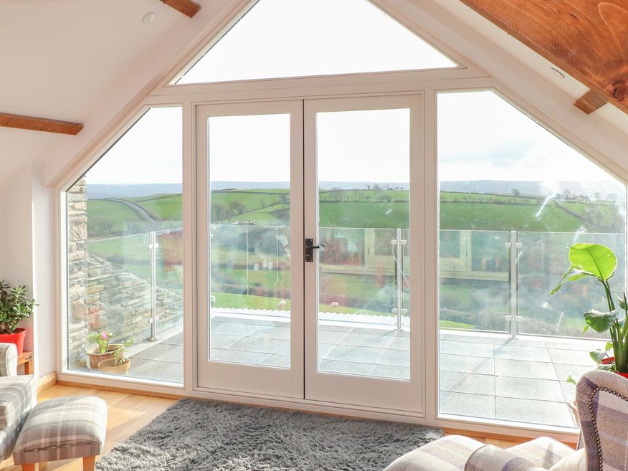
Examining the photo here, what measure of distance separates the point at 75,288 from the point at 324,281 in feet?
6.56

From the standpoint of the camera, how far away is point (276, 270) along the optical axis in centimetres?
411

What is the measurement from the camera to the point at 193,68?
4.15m

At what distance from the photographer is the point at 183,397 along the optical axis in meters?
4.29

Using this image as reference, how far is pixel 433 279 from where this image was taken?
374cm

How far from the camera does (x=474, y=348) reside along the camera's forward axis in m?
3.79

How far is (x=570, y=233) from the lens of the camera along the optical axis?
140 inches

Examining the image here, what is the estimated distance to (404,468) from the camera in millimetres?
2514

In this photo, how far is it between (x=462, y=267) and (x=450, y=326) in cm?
38

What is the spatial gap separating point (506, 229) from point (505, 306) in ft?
1.54

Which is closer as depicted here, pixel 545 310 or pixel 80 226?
pixel 545 310

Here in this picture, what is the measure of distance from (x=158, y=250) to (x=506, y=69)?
266 cm

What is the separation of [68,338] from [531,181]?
3519mm

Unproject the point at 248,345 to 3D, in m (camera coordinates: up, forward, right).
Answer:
(-0.75, 4.23, -0.45)

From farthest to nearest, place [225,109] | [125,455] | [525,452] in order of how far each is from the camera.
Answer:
[225,109] → [125,455] → [525,452]

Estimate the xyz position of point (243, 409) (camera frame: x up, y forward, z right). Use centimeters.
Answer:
(-115, 406, -47)

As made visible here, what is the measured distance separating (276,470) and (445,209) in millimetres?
1787

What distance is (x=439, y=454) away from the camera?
2550mm

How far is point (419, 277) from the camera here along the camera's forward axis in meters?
3.77

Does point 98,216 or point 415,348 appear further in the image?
point 98,216

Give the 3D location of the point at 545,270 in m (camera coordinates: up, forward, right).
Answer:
(-0.20, 3.61, 1.38)

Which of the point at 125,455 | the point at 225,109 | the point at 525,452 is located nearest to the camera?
the point at 525,452
